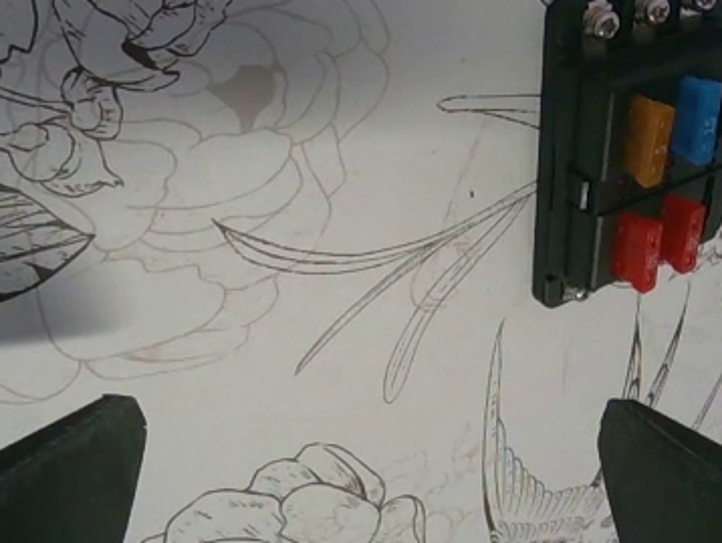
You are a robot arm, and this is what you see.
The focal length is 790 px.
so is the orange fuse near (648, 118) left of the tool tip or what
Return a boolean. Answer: false
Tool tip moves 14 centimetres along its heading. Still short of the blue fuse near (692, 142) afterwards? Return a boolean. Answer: false
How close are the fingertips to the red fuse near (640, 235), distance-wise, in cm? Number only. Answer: 9.2
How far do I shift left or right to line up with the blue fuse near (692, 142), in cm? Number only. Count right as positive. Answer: 8.1
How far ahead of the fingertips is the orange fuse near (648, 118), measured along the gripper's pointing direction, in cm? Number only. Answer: 6.7
